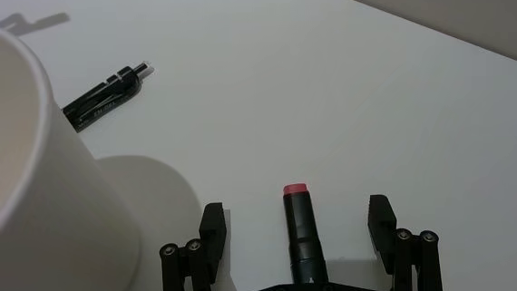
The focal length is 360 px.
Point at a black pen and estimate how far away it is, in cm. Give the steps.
Pixel: (102, 98)
Edge pixels: (101, 81), (118, 106)
Span in the image = √((118 − 101)² + (106 − 81)²) = 30 px
Physical span ≈ 1.8 cm
Distance = focal length × physical span / span in the image = 360 × 1.8 / 30 = 21.6 cm
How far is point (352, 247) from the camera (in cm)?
18.6
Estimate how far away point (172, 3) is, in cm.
27.1
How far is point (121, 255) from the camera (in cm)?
14.6
